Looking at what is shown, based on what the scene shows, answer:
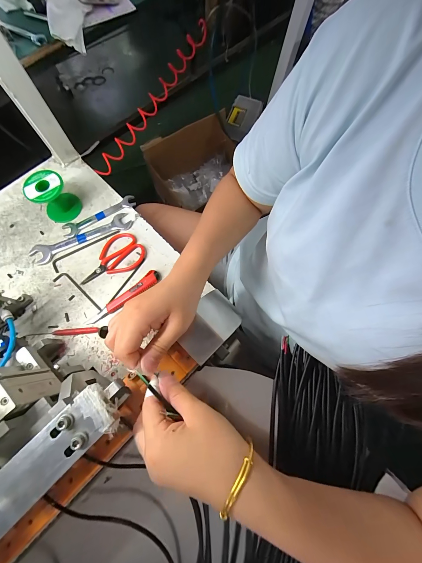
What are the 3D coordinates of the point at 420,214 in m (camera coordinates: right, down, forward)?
(0.137, -0.044, 0.159)

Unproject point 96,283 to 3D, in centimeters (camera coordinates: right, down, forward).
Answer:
(-22.0, 0.3, 45.4)

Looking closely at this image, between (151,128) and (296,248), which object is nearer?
(296,248)

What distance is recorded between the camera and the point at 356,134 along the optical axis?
0.173 meters

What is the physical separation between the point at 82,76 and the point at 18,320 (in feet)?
6.352

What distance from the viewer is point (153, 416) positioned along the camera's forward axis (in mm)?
210

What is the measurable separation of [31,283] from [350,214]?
20.57 inches

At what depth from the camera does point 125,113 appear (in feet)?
5.732

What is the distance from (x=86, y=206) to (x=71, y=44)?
29.3 centimetres

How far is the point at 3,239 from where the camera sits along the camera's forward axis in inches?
18.39

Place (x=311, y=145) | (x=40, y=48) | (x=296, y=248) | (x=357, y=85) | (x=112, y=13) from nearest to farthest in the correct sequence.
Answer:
1. (x=357, y=85)
2. (x=311, y=145)
3. (x=296, y=248)
4. (x=40, y=48)
5. (x=112, y=13)

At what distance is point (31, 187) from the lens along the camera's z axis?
1.382 ft

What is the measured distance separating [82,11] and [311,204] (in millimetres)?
589

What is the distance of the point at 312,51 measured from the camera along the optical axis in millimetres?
185

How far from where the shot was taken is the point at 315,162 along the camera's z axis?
20.4 centimetres

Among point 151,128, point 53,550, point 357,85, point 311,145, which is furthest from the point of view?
point 151,128

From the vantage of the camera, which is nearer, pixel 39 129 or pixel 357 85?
pixel 357 85

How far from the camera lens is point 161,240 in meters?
0.483

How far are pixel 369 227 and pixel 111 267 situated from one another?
41.7 centimetres

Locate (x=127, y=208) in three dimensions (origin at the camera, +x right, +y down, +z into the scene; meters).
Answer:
(-0.177, -0.154, 0.498)

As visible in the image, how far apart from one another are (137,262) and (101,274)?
0.070 meters

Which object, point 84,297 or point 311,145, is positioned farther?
point 84,297

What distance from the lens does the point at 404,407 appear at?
186 mm
